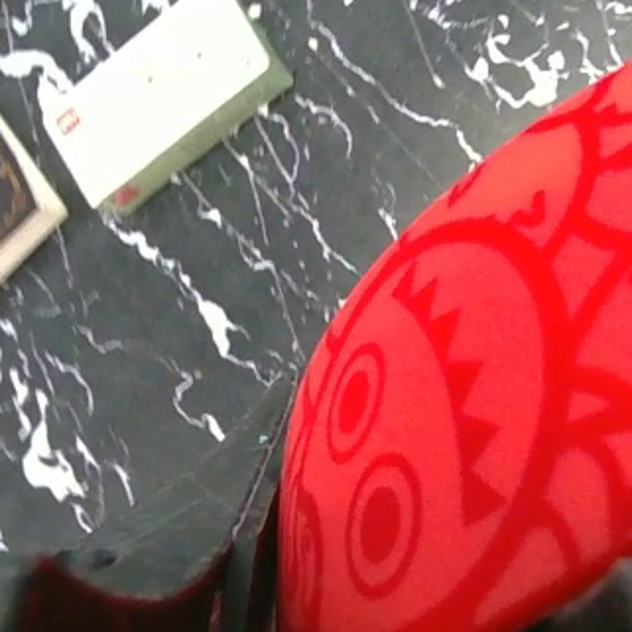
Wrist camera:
- Would tapping the small white box at x=195, y=71 from the right move it closer to the middle of the image?
= no
- Where should a robot be, left or right of the small white box at x=195, y=71, to push it away from the side edge of the picture it's nearest?
= left
